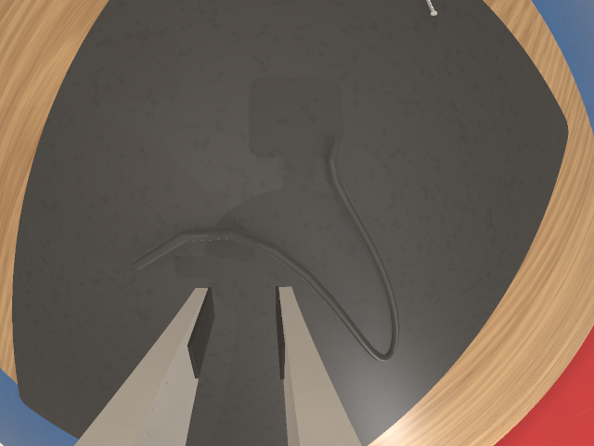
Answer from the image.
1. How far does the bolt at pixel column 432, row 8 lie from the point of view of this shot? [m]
~0.134 m.
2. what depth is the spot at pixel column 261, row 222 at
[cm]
~15.5 cm.
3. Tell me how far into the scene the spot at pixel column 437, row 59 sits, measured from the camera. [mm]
~147 mm.
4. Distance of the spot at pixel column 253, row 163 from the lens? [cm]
~14.6 cm.
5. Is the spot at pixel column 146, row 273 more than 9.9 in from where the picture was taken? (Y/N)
N.
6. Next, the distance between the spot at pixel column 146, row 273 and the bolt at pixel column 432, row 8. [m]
~0.265 m.
